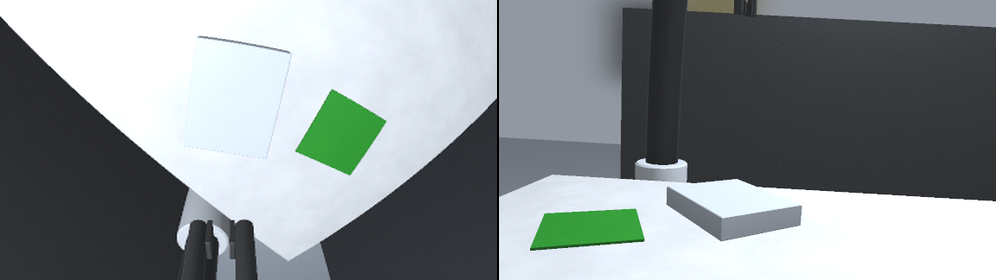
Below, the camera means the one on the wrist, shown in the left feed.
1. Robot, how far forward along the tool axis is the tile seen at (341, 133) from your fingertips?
Projected onto the approach axis, the distance from the fingertips to the tile seen at (341, 133) comes to 23.3 centimetres.
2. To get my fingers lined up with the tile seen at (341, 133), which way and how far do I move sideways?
Taken left-right from the claw, the tile seen at (341, 133) is located 15.6 centimetres right.
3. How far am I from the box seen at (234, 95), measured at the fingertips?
The box seen at (234, 95) is located 21.4 centimetres from the end effector's fingertips.
